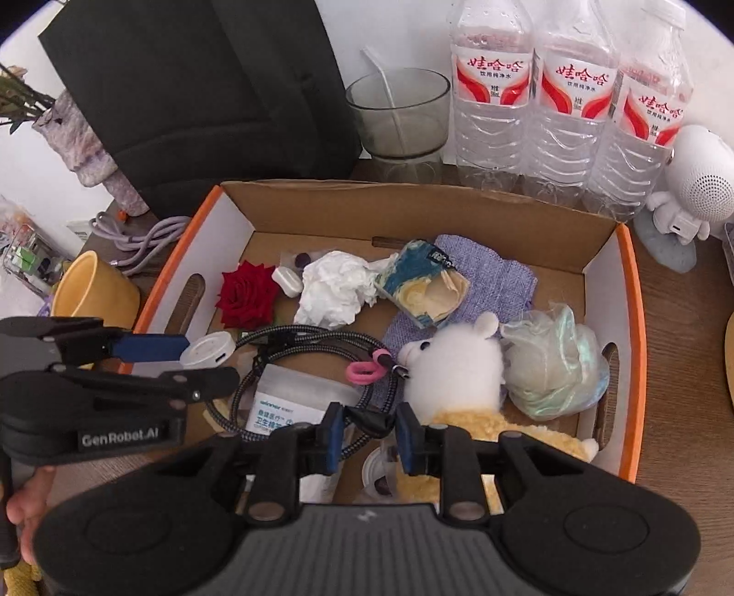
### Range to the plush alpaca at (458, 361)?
Roughly 174 mm from the viewpoint.

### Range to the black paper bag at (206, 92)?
Roughly 183 mm from the viewpoint.

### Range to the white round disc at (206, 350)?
Roughly 203 mm from the viewpoint.

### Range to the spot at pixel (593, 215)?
Roughly 179 mm from the viewpoint.

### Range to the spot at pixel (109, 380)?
Roughly 109 mm from the viewpoint.

